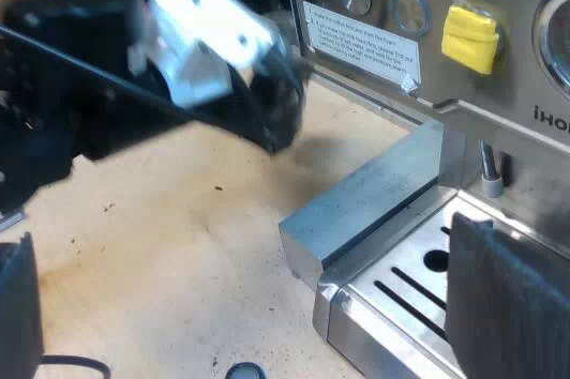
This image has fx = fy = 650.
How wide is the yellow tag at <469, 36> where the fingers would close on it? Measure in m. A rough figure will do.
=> 0.02 meters
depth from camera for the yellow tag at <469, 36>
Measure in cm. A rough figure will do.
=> 23 centimeters
